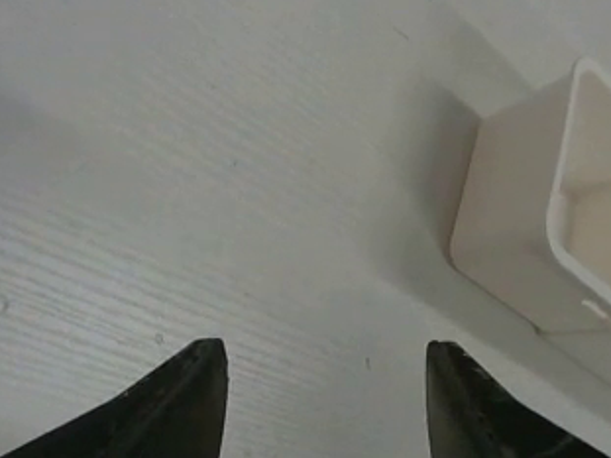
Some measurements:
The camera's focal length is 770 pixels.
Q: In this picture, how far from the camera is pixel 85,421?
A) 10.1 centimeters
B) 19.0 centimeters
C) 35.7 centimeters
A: A
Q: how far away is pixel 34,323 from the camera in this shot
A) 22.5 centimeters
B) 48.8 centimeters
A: A
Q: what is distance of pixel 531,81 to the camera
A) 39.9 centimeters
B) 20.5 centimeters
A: A
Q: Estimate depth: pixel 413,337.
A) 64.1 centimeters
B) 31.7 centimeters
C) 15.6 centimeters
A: B
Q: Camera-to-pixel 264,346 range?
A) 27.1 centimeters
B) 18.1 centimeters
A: A
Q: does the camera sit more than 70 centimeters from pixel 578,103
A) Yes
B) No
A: B
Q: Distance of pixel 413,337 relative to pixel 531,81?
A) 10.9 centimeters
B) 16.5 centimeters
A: B
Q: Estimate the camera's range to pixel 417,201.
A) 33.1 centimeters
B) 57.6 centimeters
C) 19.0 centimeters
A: A
